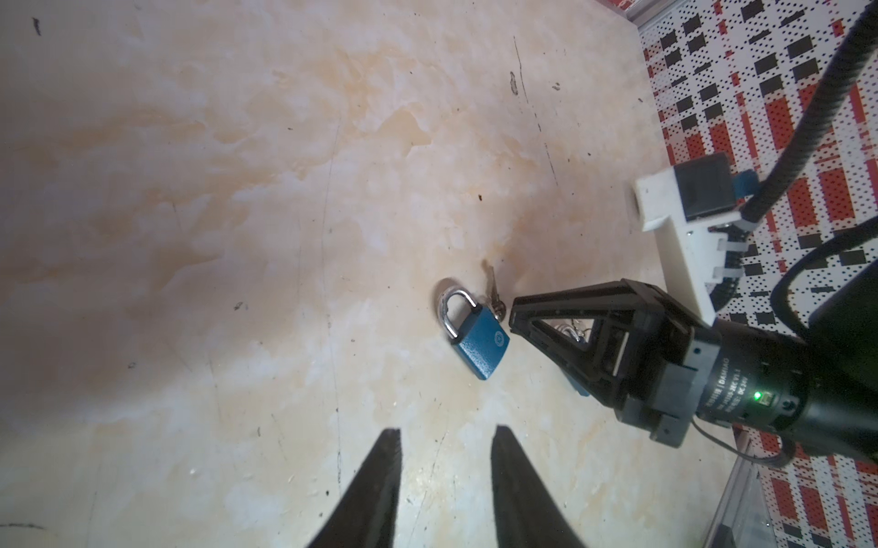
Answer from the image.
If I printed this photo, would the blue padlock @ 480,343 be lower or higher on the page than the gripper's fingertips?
Higher.
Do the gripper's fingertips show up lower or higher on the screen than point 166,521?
Higher.
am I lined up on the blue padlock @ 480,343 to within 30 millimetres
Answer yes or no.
No
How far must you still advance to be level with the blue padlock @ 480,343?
Approx. 10.8 centimetres.
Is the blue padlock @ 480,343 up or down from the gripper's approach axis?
Down.
